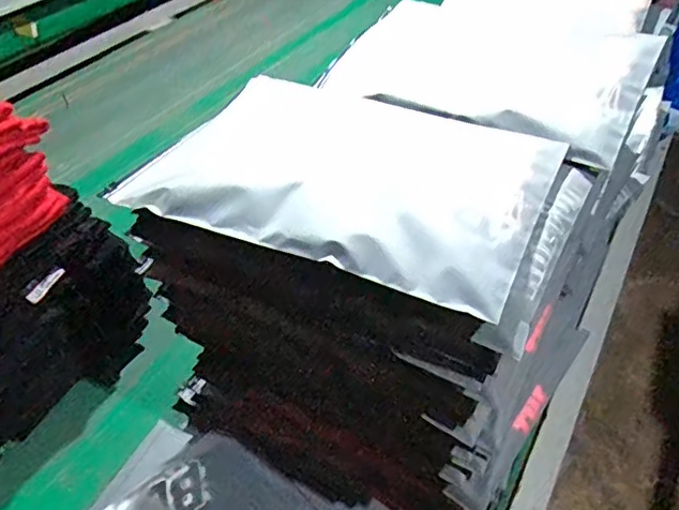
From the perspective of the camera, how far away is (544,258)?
47.0 cm

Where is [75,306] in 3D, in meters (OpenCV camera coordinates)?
(-0.314, 0.062, 0.706)

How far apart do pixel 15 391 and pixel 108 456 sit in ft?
0.419

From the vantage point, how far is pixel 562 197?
51.9 cm

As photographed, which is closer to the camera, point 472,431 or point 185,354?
point 472,431

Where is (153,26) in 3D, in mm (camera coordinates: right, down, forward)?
(-493, -607, 1576)

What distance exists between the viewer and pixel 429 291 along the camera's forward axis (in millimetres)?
416

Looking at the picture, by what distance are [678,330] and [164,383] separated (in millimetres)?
1599

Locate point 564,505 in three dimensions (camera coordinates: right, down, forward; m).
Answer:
(0.511, 0.566, 1.345)

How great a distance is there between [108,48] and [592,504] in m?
1.695

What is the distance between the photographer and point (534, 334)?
54.7 centimetres

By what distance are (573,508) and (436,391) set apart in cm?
109.0

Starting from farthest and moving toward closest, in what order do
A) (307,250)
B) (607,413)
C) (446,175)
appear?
(607,413) > (446,175) > (307,250)

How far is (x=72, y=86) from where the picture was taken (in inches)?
61.38

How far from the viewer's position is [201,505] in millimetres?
600

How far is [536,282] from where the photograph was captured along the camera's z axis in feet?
1.490

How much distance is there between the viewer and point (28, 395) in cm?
67.6

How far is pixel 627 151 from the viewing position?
766 mm

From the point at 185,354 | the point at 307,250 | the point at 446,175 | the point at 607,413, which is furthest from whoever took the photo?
the point at 607,413

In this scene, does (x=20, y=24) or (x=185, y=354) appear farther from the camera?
(x=20, y=24)

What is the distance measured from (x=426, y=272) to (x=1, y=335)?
1.620 ft

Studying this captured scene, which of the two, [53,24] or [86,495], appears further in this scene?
[53,24]

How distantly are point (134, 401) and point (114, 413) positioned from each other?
0.027m
